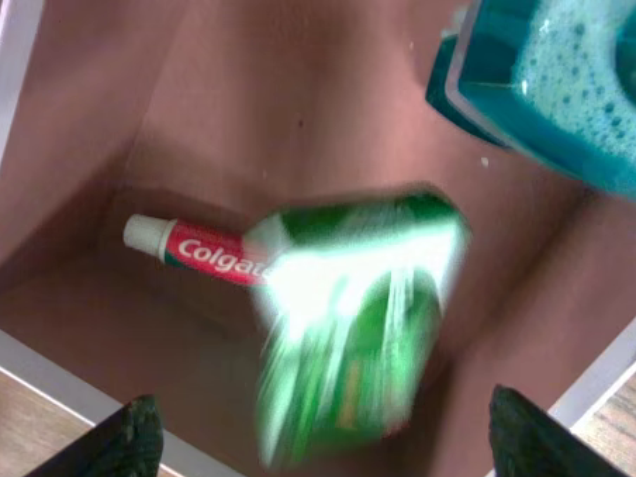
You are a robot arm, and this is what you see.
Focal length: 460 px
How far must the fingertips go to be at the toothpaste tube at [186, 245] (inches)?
approx 5 in

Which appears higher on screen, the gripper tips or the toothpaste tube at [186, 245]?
the toothpaste tube at [186, 245]

